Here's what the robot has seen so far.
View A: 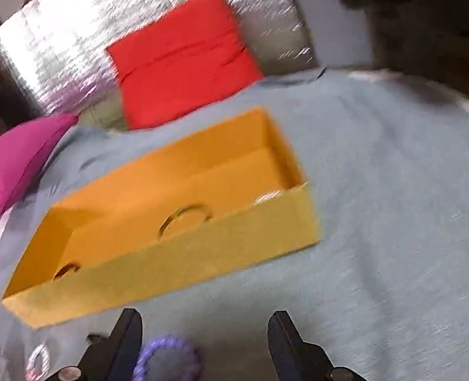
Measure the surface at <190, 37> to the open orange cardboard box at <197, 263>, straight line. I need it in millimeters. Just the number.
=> 743
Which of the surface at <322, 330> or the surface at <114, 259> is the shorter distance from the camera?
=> surface at <322, 330>
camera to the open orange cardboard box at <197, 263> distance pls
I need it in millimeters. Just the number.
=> 254
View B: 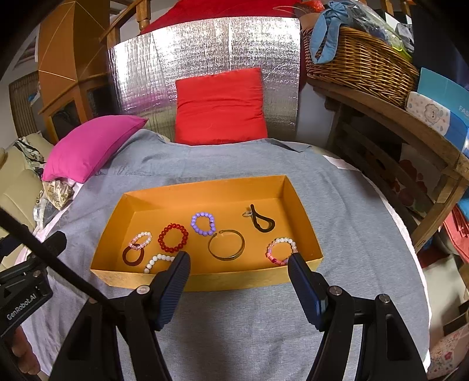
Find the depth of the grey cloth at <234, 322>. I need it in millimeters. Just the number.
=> 216
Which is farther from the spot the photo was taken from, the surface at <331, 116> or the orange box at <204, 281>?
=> surface at <331, 116>
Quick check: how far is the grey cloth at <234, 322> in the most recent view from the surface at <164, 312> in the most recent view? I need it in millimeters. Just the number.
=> 197
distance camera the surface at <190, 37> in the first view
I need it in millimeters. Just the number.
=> 793
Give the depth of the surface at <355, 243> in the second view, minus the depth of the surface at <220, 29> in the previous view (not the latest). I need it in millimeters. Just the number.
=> -492
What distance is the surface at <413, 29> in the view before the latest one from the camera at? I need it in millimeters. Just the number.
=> 706
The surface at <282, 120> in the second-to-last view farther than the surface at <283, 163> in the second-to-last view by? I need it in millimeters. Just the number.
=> 112
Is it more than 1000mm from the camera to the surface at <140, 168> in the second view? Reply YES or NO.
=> NO
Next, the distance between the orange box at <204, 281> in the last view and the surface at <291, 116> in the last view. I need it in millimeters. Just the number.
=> 897
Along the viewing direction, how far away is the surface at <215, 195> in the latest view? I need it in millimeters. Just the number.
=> 373
